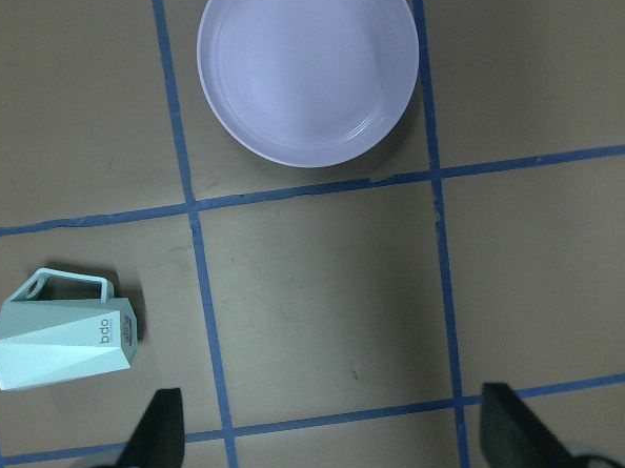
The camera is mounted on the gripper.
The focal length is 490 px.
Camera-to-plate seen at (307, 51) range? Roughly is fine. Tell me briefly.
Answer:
Around 456 millimeters.
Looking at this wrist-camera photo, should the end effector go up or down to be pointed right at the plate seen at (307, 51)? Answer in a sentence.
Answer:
It has to go up to point at the plate seen at (307, 51).
